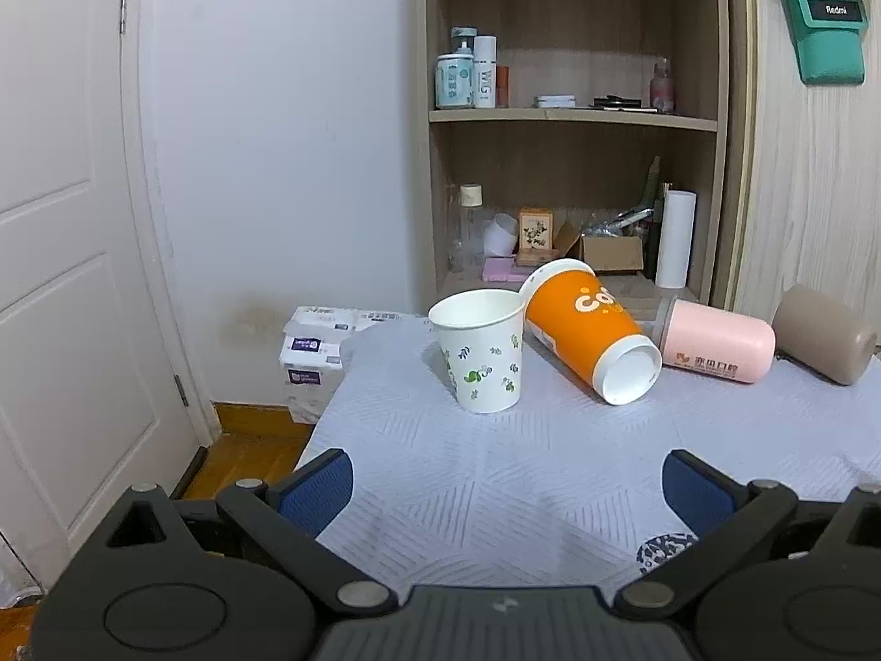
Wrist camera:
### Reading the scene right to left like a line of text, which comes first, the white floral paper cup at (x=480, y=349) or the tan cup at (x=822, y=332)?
the tan cup

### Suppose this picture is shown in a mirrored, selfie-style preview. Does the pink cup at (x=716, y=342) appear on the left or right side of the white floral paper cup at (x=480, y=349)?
left

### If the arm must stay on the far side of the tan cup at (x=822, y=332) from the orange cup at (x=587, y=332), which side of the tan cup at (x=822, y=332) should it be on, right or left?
right

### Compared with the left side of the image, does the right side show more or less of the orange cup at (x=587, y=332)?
more

